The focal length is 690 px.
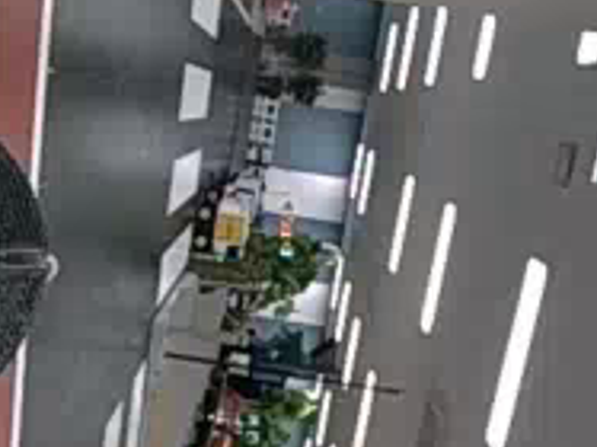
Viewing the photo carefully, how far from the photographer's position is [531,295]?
4.24 m

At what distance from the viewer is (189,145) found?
24.469 ft

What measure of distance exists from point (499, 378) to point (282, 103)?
10905mm

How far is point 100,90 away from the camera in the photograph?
155.09 inches

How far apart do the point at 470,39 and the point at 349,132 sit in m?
7.88

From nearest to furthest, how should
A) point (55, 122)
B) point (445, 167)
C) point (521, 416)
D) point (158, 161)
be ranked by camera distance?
point (55, 122) < point (521, 416) < point (158, 161) < point (445, 167)

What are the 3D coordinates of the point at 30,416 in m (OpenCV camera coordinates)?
(-1.394, 1.004, 3.494)

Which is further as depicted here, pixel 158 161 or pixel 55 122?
pixel 158 161

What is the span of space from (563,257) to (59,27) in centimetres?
290.5

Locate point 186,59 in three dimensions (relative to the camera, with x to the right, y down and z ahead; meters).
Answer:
(-1.058, -1.543, 6.570)

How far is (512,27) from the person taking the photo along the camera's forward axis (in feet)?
18.74

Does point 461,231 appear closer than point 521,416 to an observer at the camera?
No

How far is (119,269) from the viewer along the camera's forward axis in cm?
511.1

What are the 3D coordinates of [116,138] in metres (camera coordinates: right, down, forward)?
(-1.176, -0.542, 4.459)

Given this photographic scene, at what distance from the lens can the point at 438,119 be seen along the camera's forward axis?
7925 mm

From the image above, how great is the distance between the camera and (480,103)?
6.27 m

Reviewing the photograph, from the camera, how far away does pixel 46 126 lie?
319.6 centimetres

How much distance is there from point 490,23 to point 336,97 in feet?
27.72

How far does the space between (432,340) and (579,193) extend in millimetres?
2989

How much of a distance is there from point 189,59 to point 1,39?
4.21 m

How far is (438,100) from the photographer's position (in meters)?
8.08

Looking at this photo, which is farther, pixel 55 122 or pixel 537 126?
pixel 537 126

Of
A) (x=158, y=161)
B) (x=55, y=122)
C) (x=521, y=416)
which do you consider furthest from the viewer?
(x=158, y=161)
